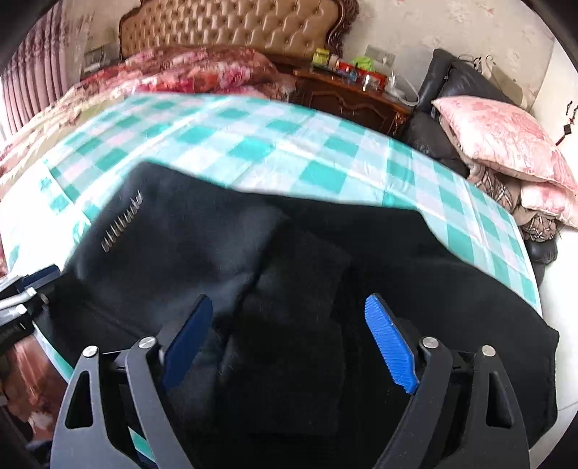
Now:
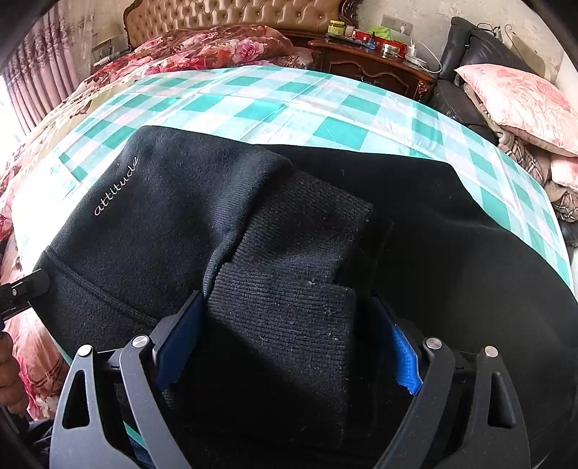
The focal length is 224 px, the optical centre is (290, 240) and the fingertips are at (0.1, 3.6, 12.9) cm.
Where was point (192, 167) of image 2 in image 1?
[199, 213]
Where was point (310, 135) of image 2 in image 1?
[296, 179]
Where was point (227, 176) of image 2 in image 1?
[234, 228]
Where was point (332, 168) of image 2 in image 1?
[316, 218]
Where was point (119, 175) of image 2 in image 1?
[122, 208]
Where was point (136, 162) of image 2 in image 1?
[140, 200]
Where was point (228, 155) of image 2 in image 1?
[231, 207]
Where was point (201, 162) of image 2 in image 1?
[207, 210]
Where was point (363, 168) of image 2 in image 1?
[344, 218]
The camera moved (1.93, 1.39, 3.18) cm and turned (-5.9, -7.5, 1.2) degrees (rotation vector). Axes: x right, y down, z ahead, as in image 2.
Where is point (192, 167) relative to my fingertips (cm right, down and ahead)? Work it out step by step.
Match in image 1: (199, 213)
Lens distortion: too large to triangulate
Depth by eye ≈ 14.5 cm
Right of the camera ≈ -7.1 cm
Down from the camera ≈ -5.3 cm
From the fingertips = (right, down, depth) - fingertips = (-7.1, -5.3, 14.5) - (0.1, 3.6, 12.9) = (-7.2, -8.9, 1.6) cm
If I closed now, would that point be between the fingertips? no
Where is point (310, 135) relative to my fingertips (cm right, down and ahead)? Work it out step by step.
Match in image 1: (296, 179)
Lens distortion: too large to triangulate
Depth by eye ≈ 23.8 cm
Right of the camera ≈ 2.3 cm
Down from the camera ≈ -12.1 cm
From the fingertips = (right, down, depth) - fingertips = (2.3, -12.1, 23.8) - (0.1, 3.6, 12.9) = (2.2, -15.7, 10.9) cm
If I closed now, would that point be between the fingertips? no
